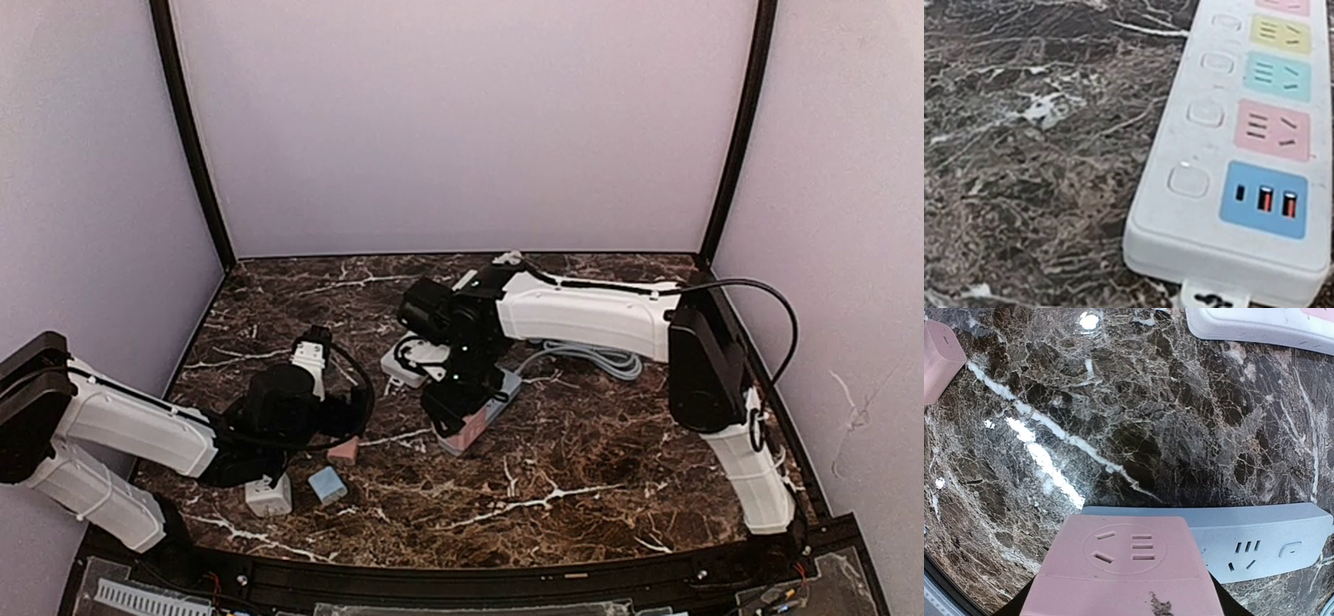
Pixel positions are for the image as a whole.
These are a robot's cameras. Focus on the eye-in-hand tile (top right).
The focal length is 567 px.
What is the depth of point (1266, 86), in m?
0.260
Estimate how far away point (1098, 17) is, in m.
0.356
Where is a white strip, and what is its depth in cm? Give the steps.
Pixel: (1241, 132)
Edge pixels: (1171, 89), (1331, 141)
Apparent size = √((1331 - 1171)² + (141 - 89)²) = 168 px
Real size ≈ 7.7 cm
Depth = focal length × real size / apparent size = 567 × 7.7 / 168 = 26.0 cm
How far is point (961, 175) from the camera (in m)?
0.264
